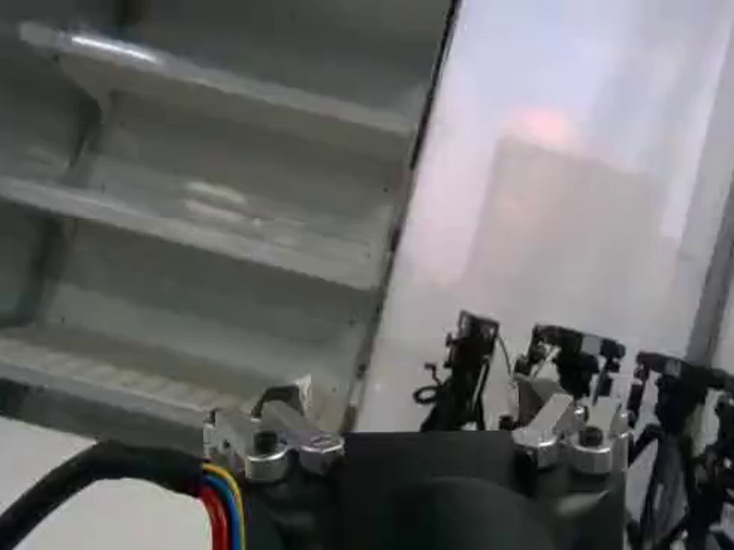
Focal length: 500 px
how far is the spot at (716, 175) from the spot at (671, 226) in real life
I need it in metres.
0.23

Find the distance between the spot at (716, 175) and the camera. I need it in metres.
1.59

How much distance lies between the spot at (636, 263) and the spot at (426, 53), point to point in metres?
0.97

Check whether the distance from the camera to the spot at (190, 344) is below 2 m. (Y/N)
Y

Camera-wise, the spot at (671, 226) or the spot at (3, 286), which is closer?
spot at (3, 286)

what is distance of the spot at (208, 257) to the camera
I need it in metres.
1.43

How far does the spot at (636, 263) lie from the point of view of this shot in metres?
1.61

